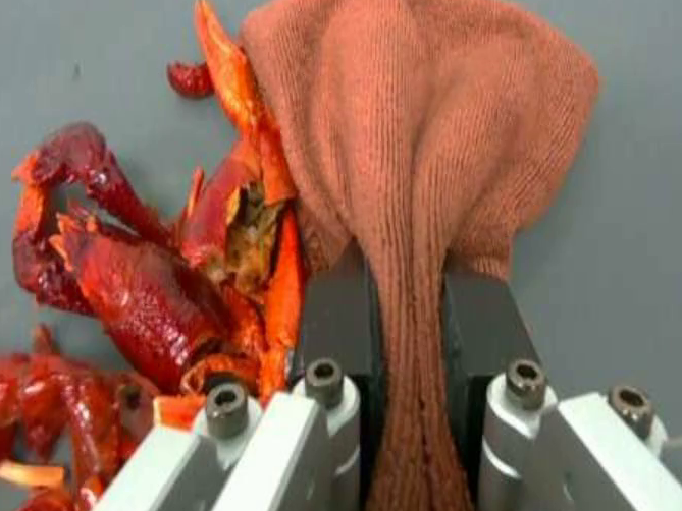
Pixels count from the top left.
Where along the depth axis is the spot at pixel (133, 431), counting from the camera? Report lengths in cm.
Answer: about 12.4 cm
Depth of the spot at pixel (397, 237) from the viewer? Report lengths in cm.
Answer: about 11.7 cm
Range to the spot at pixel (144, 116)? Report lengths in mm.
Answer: about 182 mm
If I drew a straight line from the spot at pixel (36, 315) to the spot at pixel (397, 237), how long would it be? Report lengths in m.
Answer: about 0.113 m
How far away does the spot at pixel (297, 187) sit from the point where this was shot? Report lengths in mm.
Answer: about 141 mm
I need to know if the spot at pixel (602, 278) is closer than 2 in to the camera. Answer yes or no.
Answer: no
